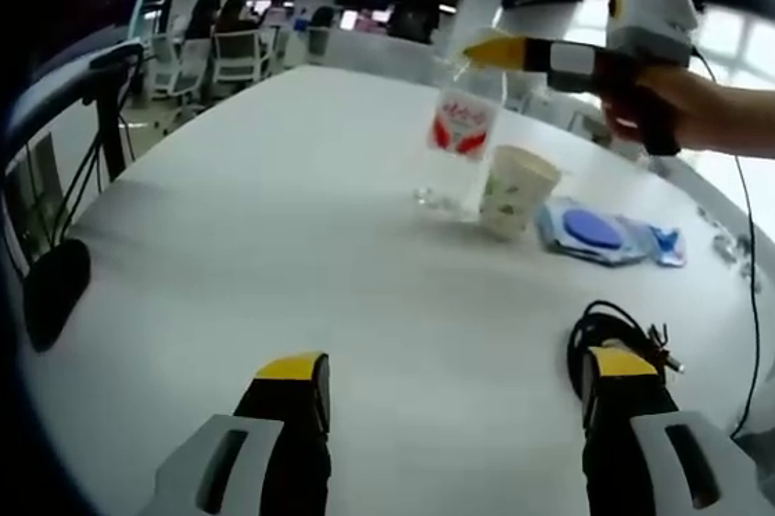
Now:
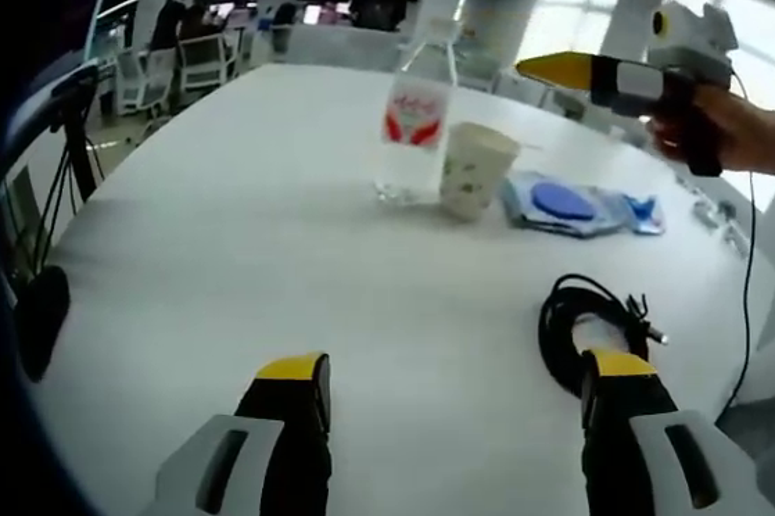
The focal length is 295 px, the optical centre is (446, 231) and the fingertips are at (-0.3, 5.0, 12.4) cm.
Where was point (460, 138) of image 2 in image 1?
[504, 160]
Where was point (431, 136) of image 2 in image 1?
[478, 147]
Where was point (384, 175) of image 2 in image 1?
[427, 187]
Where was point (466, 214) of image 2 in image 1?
[505, 234]
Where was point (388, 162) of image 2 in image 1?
[433, 175]
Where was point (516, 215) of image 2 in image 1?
[550, 240]
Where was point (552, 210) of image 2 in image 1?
[583, 237]
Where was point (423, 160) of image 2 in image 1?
[467, 171]
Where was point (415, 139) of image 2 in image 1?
[462, 148]
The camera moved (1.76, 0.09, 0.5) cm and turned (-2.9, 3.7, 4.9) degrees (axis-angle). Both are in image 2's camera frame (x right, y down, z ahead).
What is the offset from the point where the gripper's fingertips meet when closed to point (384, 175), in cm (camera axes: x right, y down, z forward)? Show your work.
Match in image 1: (427, 187)
Lens distortion: too large to triangulate
Estimated depth: about 26.3 cm
Right of the camera: about -5.7 cm
Down from the camera: about -5.1 cm
From the fingertips = (right, down, depth) - fingertips = (-5.7, -5.1, 26.3) - (-0.3, 5.0, 12.4) = (-5.4, -10.1, 13.9) cm
Between the fingers? no
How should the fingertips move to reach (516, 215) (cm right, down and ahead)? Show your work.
Match in image 1: (550, 240)
Lens distortion: too large to triangulate
Estimated depth: about 31.1 cm
Right of the camera = (x - centre x) * depth / focal length = (516 - 446) * 31.1 / 295 = 7.4 cm
Down from the camera = (y - centre y) * depth / focal length = (215 - 231) * 31.1 / 295 = -1.7 cm
From the fingertips = (right, down, depth) - fingertips = (7.4, -1.7, 31.1) - (-0.3, 5.0, 12.4) = (7.7, -6.7, 18.7) cm
Between the fingers? no
